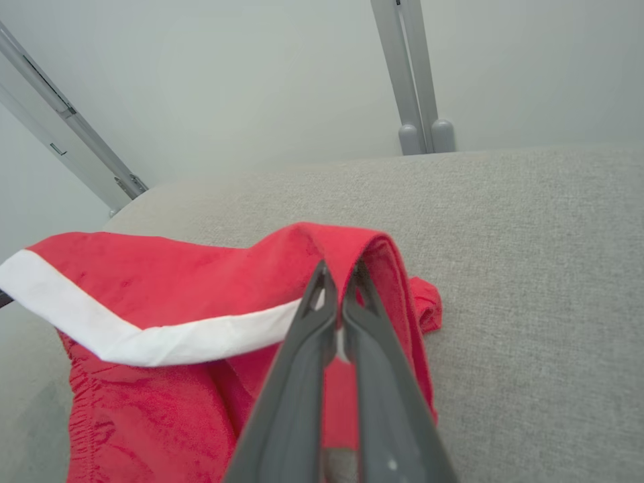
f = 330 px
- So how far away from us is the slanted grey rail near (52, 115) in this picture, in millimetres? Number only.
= 990
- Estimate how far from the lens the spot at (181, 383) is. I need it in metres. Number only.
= 0.191
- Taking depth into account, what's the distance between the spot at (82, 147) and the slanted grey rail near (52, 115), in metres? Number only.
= 0.121
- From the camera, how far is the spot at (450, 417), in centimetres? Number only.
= 16.9
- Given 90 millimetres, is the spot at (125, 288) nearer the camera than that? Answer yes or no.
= No.
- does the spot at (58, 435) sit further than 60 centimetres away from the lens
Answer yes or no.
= No.
